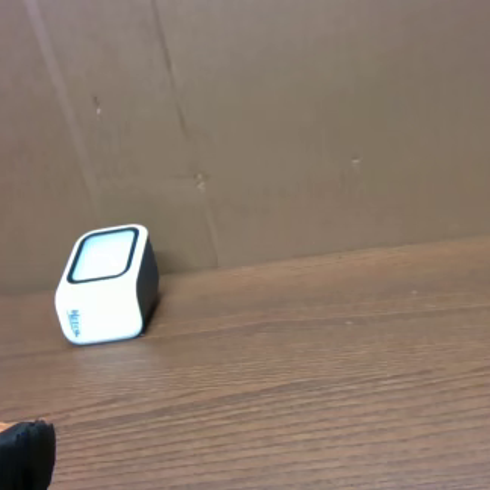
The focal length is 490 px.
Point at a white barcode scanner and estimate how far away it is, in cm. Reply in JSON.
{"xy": [106, 292], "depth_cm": 50.5}
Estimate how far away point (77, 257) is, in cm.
55.1
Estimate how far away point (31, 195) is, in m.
0.641
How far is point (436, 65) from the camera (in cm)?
53.9
